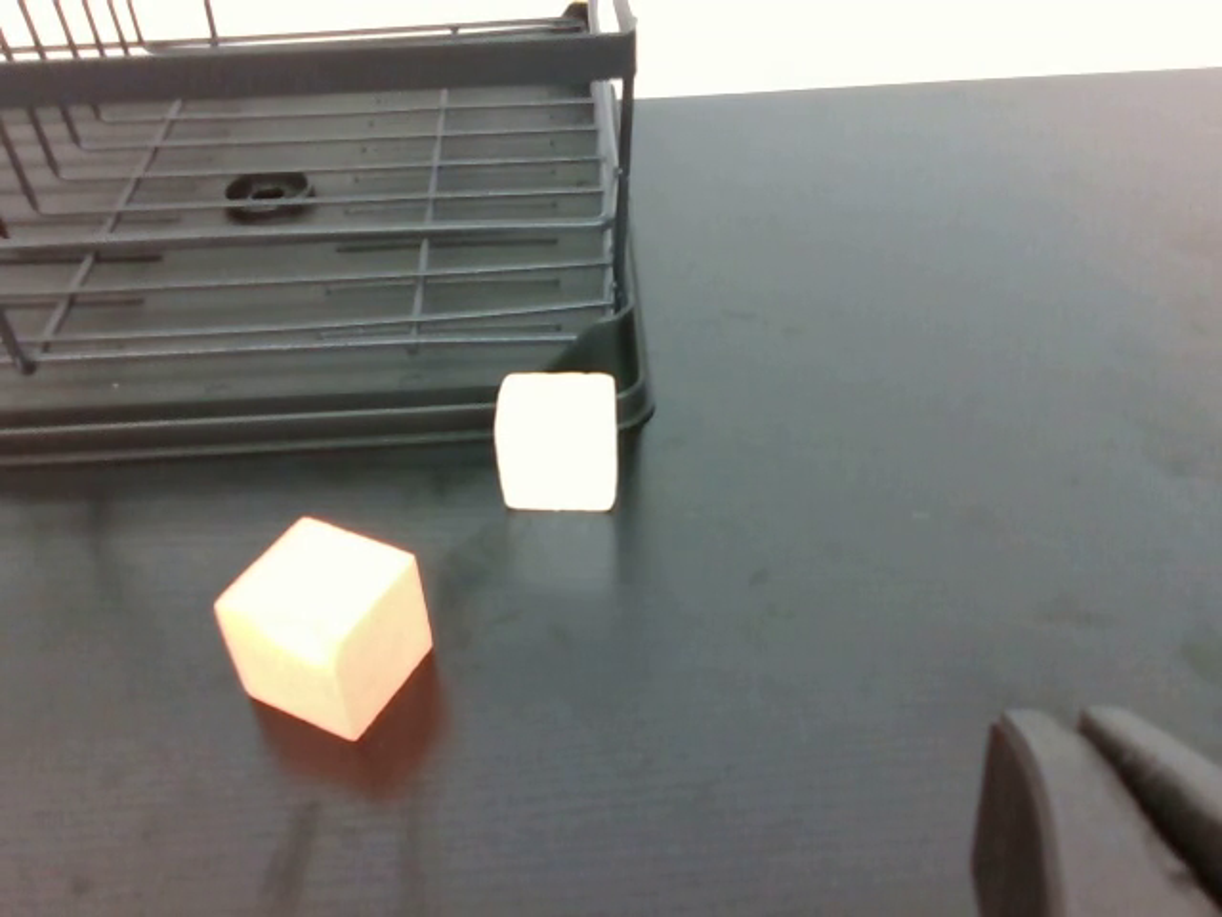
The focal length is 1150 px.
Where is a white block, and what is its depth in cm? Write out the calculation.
Pixel: (558, 442)
Opposite edges: (556, 373), (556, 511)
Apparent span = 511 - 373 = 138 px
True span: about 4.6 cm
Distance = focal length * true span / apparent span = 1150 * 4.6 / 138 = 38.3 cm
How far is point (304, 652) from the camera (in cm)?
29.5
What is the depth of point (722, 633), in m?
0.35
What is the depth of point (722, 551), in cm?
37.3
